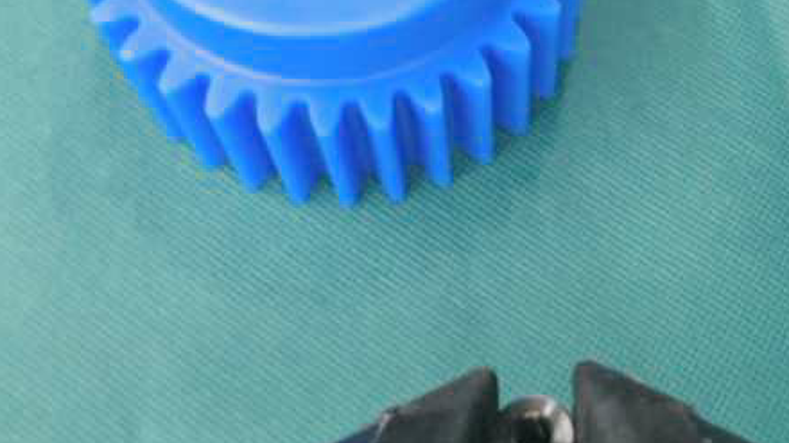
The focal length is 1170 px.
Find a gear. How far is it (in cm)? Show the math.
Position in the image: (343, 45)
Opposite edges: (115, 55), (571, 55)
Size in pixels = 571 - 115 = 456 px
Real size ≈ 7.7 cm
Distance = focal length × real size / size in pixels = 1170 × 7.7 / 456 = 19.8 cm
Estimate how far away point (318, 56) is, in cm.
18.3
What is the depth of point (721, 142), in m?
0.213
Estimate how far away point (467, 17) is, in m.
0.188
